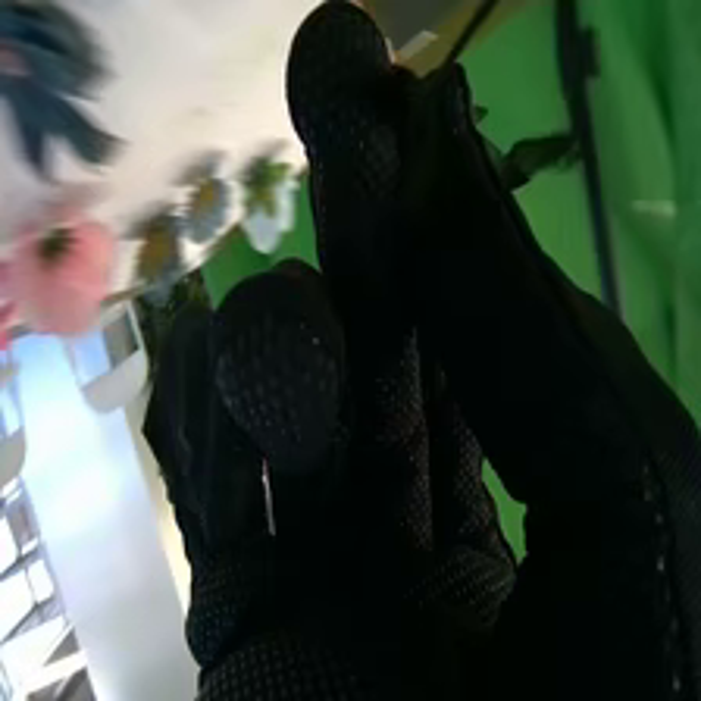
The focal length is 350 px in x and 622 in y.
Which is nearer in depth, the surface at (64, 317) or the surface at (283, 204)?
surface at (64, 317)
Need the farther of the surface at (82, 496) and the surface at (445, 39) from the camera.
surface at (82, 496)
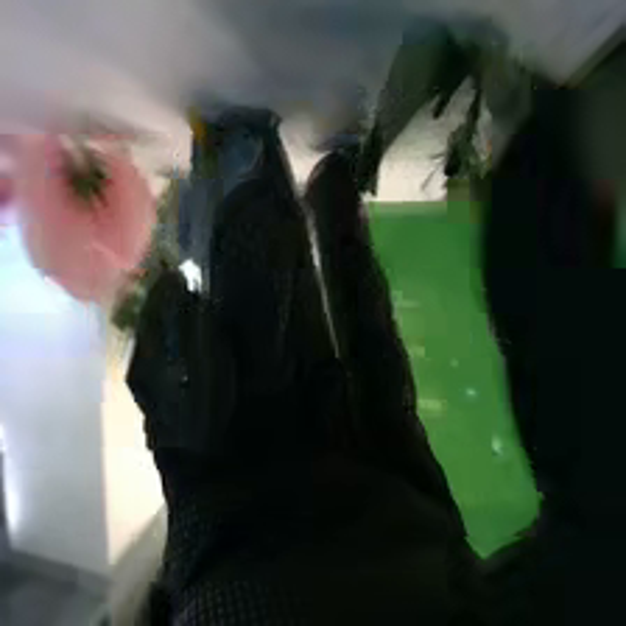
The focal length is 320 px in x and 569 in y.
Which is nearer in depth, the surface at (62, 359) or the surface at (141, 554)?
surface at (62, 359)
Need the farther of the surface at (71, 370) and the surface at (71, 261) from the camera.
surface at (71, 370)
